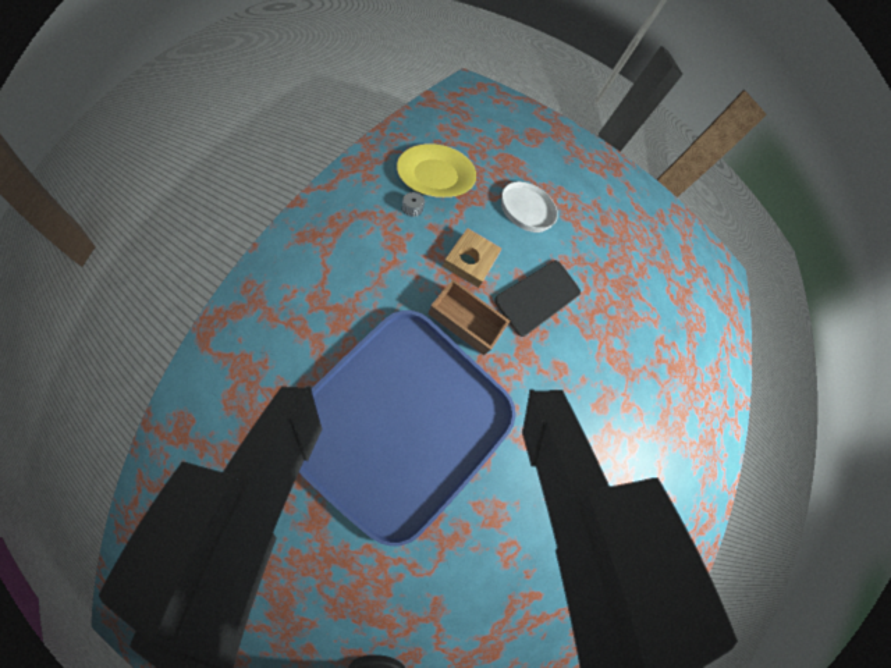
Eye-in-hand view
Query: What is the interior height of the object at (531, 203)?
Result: about 0.5 inches
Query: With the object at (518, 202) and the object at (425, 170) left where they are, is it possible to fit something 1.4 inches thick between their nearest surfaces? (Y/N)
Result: Y
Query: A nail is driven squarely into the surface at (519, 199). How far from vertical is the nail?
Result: about 0 deg
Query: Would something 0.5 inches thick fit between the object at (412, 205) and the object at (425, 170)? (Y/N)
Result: N
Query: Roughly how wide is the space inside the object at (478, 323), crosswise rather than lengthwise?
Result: about 1.8 inches
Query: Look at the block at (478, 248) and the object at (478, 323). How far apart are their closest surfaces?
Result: about 1.1 inches
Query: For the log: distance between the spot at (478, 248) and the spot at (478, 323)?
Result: about 4.7 inches
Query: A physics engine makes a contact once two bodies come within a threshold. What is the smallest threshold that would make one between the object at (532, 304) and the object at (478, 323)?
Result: about 0.6 inches
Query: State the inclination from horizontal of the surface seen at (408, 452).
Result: about 0 deg
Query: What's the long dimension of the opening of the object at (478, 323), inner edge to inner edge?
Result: about 3.6 inches
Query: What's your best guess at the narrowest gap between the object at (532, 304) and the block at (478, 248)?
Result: about 1.2 inches
